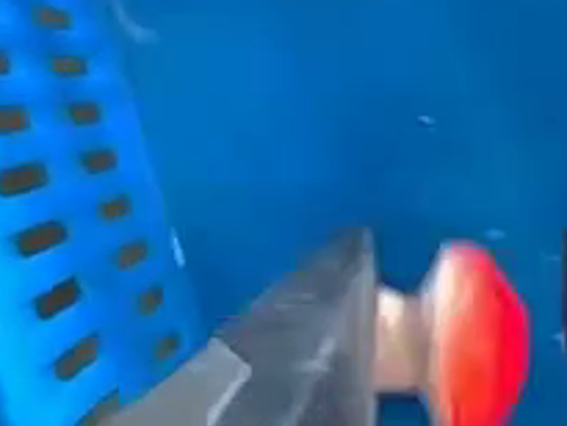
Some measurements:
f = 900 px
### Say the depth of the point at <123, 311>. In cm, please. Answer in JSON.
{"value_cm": 12.4}

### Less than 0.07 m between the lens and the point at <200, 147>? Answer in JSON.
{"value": false}

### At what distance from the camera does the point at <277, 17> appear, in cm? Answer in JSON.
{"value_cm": 14.2}

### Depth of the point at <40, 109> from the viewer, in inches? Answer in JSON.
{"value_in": 4.5}

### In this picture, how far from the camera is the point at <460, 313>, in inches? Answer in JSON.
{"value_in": 4.9}

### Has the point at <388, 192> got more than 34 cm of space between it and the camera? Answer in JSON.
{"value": false}

